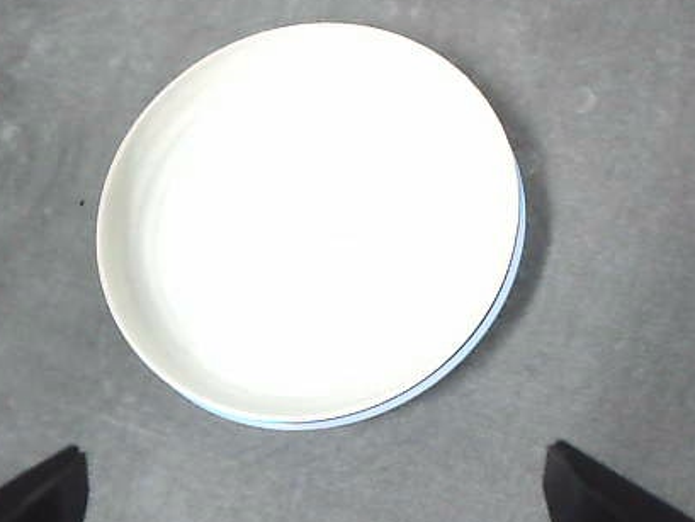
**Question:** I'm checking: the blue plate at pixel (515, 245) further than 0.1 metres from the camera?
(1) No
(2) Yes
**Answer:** (2)

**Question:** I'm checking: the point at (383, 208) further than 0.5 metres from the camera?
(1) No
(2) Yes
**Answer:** (1)

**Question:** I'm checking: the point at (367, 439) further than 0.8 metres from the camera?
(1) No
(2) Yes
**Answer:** (1)

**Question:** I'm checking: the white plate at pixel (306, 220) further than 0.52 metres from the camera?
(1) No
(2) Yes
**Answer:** (1)

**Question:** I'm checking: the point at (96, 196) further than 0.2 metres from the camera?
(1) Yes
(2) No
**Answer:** (1)

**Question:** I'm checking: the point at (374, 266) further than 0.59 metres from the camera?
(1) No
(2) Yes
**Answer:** (1)

